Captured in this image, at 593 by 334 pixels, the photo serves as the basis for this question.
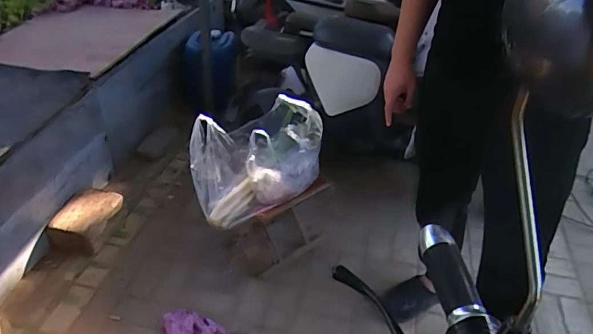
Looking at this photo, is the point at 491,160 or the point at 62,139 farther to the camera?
the point at 62,139

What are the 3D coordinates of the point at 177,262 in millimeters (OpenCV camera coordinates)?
(-440, 355, 1698)

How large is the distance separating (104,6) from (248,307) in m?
1.91

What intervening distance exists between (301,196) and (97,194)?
812 millimetres

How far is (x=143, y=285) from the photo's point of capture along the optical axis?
1.61 metres

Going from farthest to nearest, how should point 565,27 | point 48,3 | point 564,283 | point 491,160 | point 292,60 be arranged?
point 48,3, point 292,60, point 564,283, point 491,160, point 565,27

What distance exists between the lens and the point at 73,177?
175.4 centimetres

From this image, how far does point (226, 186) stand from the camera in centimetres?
150.1

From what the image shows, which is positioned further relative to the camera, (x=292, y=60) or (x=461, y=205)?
(x=292, y=60)

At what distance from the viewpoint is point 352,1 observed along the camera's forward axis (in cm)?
226.1

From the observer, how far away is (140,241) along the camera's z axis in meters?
1.76

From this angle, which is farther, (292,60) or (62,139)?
(292,60)

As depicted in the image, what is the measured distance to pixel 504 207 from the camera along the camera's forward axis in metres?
1.56

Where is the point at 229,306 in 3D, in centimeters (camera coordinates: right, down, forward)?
(-22.3, 46.3, 152.3)

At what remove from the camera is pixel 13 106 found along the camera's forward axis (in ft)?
5.28

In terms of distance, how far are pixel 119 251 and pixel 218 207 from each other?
0.49m

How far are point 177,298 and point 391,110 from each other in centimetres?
94.5

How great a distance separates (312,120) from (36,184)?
3.184 feet

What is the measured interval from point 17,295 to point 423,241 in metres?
1.52

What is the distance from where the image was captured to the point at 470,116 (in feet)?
4.62

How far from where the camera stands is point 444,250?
46.3 centimetres

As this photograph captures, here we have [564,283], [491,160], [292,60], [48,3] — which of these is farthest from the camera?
[48,3]

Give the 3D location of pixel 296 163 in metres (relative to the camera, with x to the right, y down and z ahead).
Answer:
(0.001, -0.012, 1.523)
